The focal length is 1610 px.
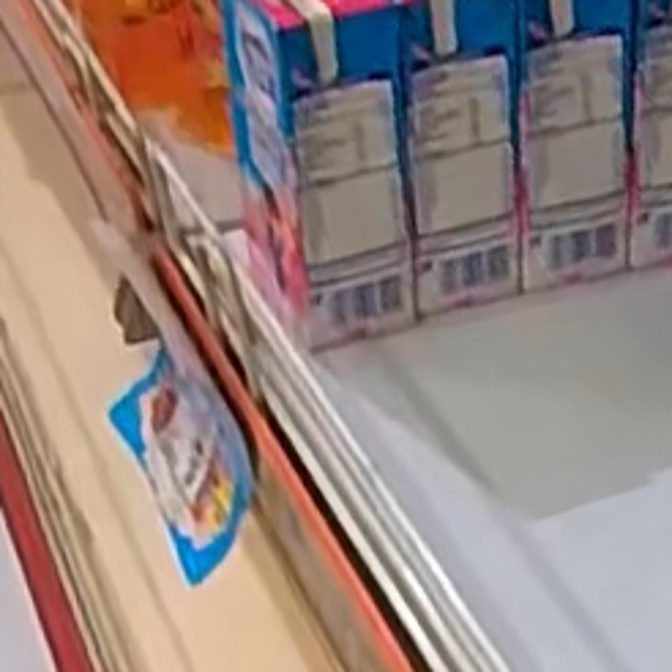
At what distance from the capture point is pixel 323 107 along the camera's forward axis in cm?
46.9

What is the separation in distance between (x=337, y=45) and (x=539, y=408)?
12.4 cm

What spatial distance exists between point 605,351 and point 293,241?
104 mm

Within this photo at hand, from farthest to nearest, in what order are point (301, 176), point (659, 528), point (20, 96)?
point (20, 96), point (301, 176), point (659, 528)

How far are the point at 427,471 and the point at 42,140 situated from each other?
3.199ft

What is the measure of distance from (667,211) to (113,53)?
24.3cm

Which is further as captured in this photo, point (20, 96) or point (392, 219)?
point (20, 96)

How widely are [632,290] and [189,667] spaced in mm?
504

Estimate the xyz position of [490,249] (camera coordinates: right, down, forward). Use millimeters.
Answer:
(50, -28, 523)

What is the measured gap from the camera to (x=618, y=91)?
500 millimetres

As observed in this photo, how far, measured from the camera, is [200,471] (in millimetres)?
546

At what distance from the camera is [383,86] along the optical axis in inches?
18.60

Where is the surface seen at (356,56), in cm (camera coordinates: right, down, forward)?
(0.6, -8.0, 46.2)

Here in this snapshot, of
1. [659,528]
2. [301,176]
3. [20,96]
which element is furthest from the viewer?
[20,96]

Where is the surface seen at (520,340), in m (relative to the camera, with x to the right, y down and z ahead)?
(0.059, 0.001, 0.509)

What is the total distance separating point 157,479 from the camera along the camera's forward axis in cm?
56.7

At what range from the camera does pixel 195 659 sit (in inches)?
37.62

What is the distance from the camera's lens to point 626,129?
1.674ft

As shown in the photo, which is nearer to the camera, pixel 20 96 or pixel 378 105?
pixel 378 105

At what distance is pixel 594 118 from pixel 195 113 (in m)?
0.20

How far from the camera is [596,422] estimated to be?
474 mm

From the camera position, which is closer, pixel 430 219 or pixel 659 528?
pixel 659 528

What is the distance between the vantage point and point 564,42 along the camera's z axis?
1.596 ft
